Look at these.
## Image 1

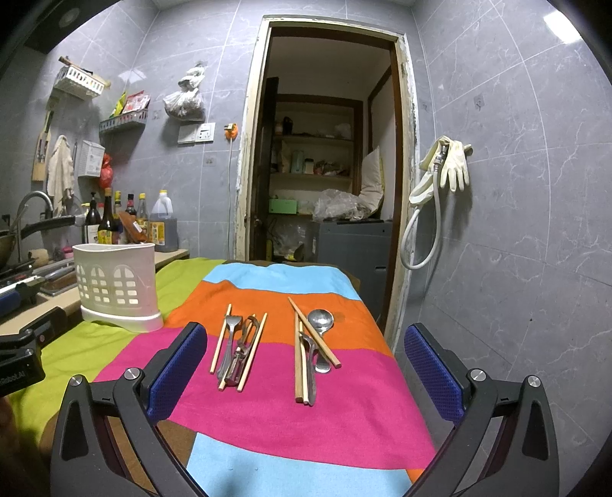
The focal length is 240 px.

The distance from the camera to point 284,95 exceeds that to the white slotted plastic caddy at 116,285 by 65.2 inches.
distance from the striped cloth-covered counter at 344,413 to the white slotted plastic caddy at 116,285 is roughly 13.5 inches
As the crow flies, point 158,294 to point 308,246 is 49.9 inches.
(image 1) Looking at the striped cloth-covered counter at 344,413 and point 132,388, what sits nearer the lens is point 132,388.
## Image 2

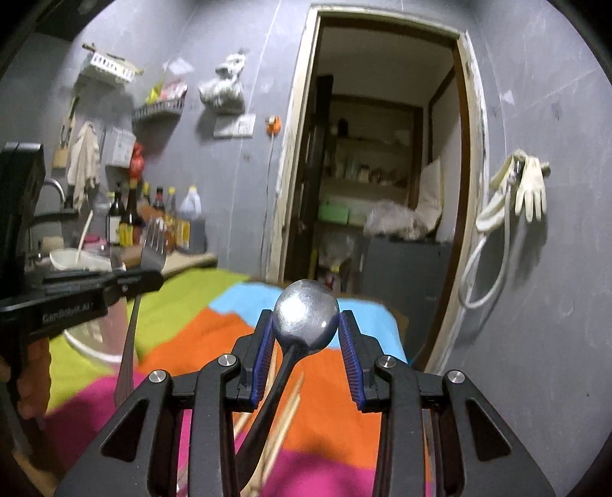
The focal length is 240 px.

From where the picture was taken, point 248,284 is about 21.3 inches away.
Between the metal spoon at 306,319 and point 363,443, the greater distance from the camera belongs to point 363,443.
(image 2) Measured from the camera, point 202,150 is 32.0 inches away.
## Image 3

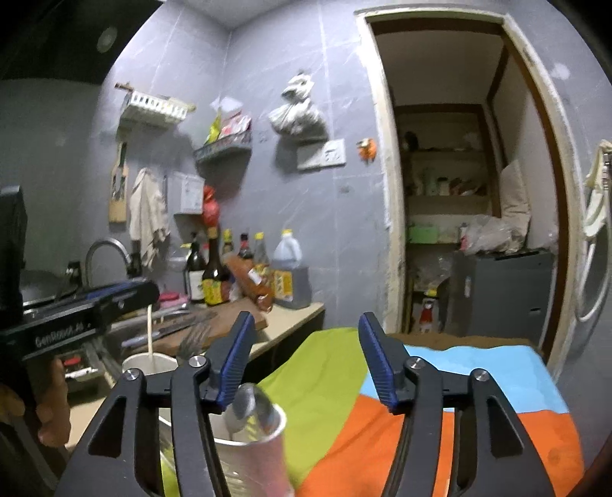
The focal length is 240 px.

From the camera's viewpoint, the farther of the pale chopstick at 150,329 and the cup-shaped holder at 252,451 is the pale chopstick.
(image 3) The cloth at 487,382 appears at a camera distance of 2.3 inches.
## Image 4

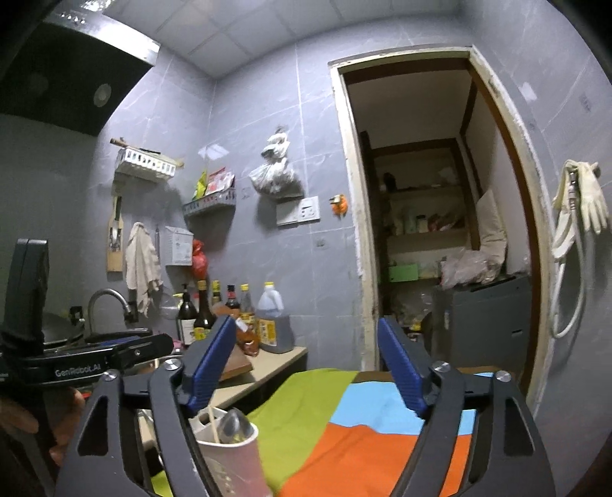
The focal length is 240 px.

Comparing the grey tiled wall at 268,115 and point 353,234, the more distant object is the grey tiled wall at 268,115.
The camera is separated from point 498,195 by 43.1 inches.
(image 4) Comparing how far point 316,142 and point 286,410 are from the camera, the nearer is point 286,410.
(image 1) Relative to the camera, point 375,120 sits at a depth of 68.3 inches.
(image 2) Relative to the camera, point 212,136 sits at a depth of 31.4 inches.
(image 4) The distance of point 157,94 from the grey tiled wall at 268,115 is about 23.7 inches.
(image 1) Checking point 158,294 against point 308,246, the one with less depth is point 158,294.
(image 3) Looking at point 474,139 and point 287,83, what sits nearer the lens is point 287,83.
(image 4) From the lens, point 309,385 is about 19.1 inches away.
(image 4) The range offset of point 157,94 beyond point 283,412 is 16.7 inches.
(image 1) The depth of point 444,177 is 26.2 inches.
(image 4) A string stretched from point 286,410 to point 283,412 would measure 0.3 inches.
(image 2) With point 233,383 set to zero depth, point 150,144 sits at 30.9 inches.
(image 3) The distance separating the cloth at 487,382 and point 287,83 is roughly 41.2 inches.
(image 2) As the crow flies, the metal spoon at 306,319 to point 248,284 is 17.7 inches.
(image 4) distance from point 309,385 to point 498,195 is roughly 61.0 inches
